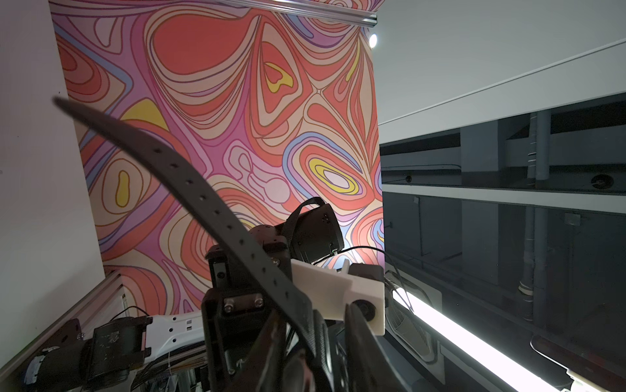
Estimate how far the point at [477, 138] lies from the point at [274, 356] in the physical scene.
1) 455.8cm
2) 120.5cm
3) 234.4cm
3) 234.4cm
Estimate the distance that separates the point at [160, 64] and the point at [162, 372].
1) 168.4cm
2) 84.7cm
2) 84.7cm
Determine whether the point at [162, 372] or the point at [322, 19] is closer to the camera.
1) the point at [162, 372]
2) the point at [322, 19]
1) the point at [162, 372]
Is the point at [313, 132] set back farther from the camera than the point at [477, 138]?
1) No
2) Yes
1) No
Depth ordering question: the point at [160, 64] in front of the point at [507, 136] relative to the camera?
1) No
2) Yes
2) Yes
Checking: how far is the point at [274, 356] from my camera right now?
1) 7.6cm
2) 5.0cm
1) 7.6cm
